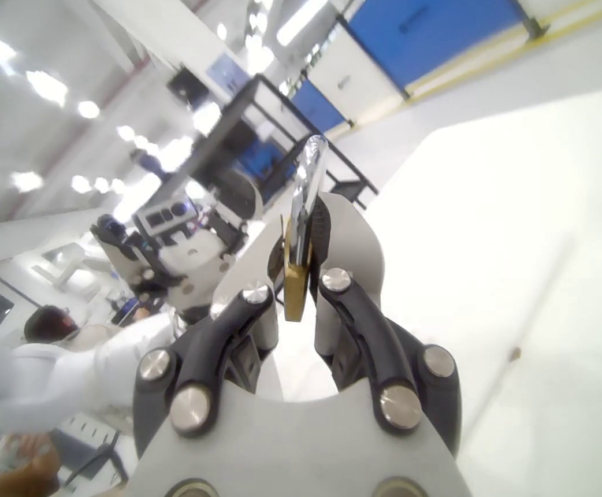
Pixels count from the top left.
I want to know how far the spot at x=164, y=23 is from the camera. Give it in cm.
348.7 cm
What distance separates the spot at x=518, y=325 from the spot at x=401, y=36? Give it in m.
3.037 m
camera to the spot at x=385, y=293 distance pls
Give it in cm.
41.9 cm
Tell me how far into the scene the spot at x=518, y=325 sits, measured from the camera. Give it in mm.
243 mm
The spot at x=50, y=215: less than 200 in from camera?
No
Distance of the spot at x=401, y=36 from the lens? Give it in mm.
2354 mm
